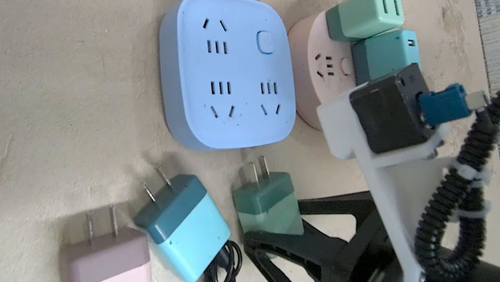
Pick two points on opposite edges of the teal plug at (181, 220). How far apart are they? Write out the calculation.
True span ≈ 4.0 cm
Endpoints: (153, 240), (212, 200)
Span in pixels = sqrt((212 - 153)^2 + (240 - 200)^2) = 71 px
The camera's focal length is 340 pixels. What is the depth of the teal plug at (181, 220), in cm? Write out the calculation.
Distance = focal length * true span / span in pixels = 340 * 4.0 / 71 = 19.2 cm
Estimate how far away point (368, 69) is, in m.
0.293
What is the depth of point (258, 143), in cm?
22.8
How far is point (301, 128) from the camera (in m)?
0.299
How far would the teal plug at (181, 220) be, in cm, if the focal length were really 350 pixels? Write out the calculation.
Distance = focal length * true span / span in pixels = 350 * 4.0 / 71 = 19.7 cm
